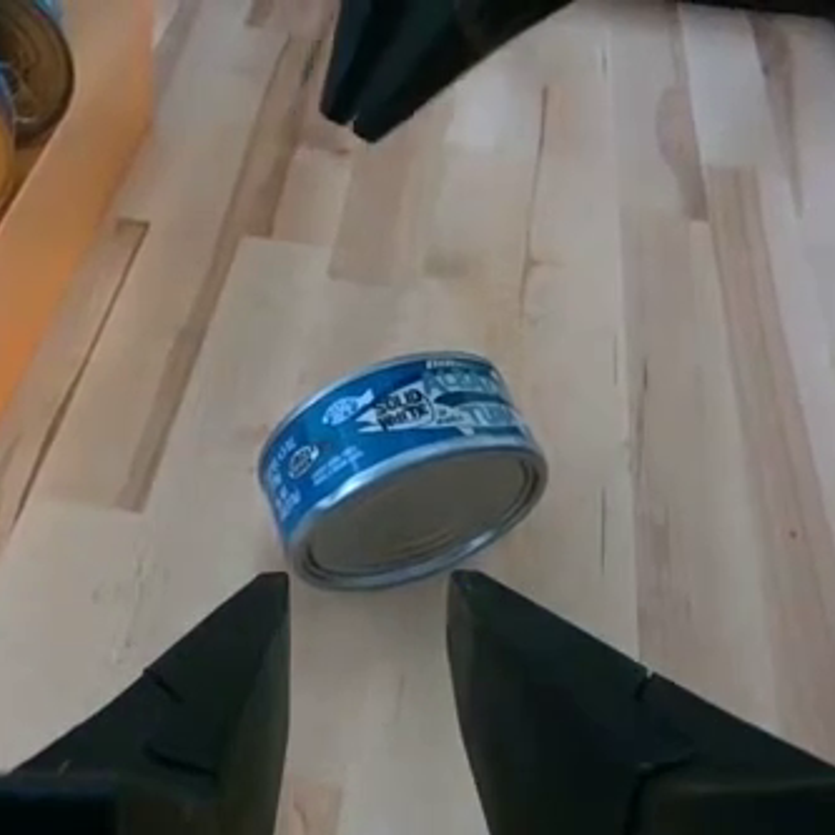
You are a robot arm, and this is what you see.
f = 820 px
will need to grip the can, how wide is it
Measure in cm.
7.5
